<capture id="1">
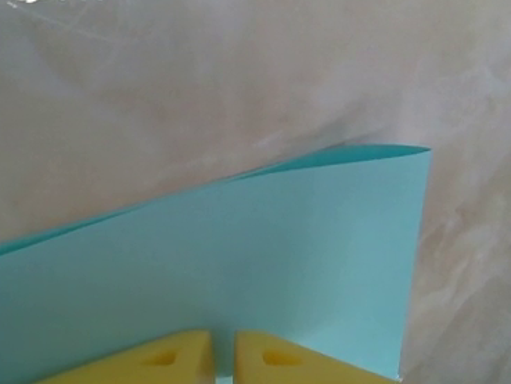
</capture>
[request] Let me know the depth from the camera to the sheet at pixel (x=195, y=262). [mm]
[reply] 85 mm
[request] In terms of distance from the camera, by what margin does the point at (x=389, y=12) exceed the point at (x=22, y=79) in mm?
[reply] 35 mm
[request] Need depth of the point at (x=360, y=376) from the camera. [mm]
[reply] 75 mm
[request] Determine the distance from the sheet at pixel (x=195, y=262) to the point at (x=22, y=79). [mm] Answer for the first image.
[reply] 38 mm
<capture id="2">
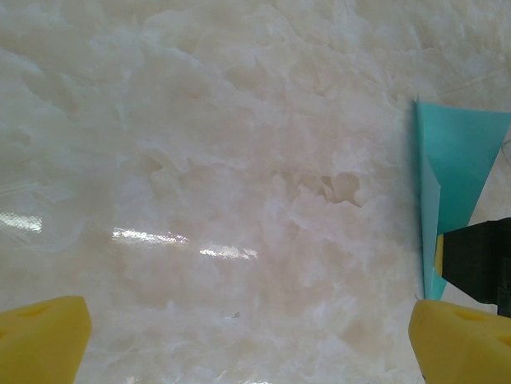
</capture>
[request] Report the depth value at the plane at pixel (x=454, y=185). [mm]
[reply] 311 mm
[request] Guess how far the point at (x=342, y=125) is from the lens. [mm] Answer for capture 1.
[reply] 97 mm
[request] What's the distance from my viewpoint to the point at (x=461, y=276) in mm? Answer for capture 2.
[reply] 232 mm
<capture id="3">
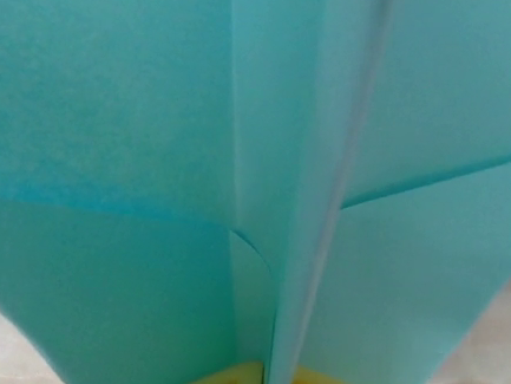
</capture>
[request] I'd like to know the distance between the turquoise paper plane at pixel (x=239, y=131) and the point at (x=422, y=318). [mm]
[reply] 52 mm
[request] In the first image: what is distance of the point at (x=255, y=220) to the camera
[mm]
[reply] 89 mm
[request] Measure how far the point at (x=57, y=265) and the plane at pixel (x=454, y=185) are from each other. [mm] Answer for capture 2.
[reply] 331 mm
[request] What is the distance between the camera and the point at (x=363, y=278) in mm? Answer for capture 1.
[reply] 114 mm
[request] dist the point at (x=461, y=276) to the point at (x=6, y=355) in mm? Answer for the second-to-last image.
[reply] 261 mm
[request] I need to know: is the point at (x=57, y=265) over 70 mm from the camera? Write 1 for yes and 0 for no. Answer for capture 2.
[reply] 1
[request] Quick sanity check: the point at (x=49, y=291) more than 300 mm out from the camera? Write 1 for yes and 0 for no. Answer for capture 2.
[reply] 0
